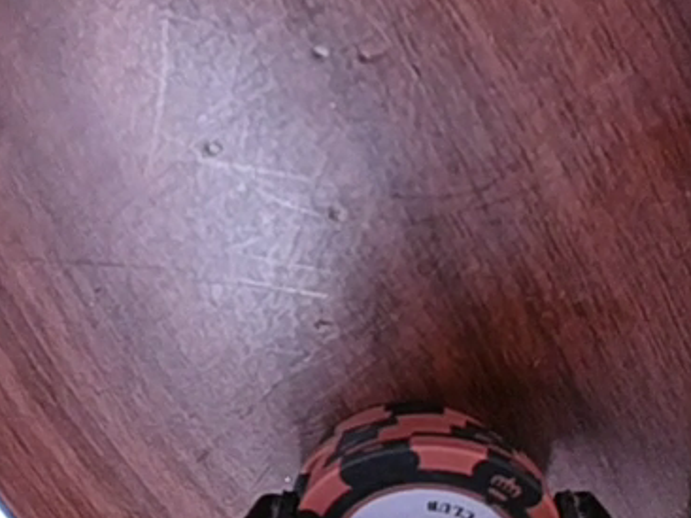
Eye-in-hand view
The depth of the spot at pixel (25, 171) is 11cm.
The depth of the spot at pixel (501, 290) is 10cm.
The depth of the spot at pixel (29, 10) is 10cm.
The depth of the spot at pixel (533, 448) is 11cm.
The depth of the spot at pixel (506, 363) is 10cm.
The depth of the spot at pixel (223, 38) is 10cm.
In camera coordinates, the spot at pixel (359, 305) has a depth of 11cm.
